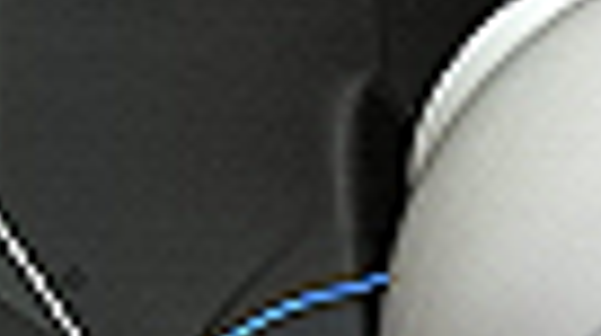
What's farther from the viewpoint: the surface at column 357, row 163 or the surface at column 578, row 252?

the surface at column 357, row 163

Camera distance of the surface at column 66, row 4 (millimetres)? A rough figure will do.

approx. 416mm

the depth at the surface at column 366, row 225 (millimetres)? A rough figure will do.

approx. 448mm

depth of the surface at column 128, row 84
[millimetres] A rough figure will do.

approx. 421mm

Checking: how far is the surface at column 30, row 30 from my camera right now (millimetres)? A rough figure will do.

approx. 410mm

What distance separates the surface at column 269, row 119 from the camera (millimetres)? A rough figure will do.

approx. 441mm

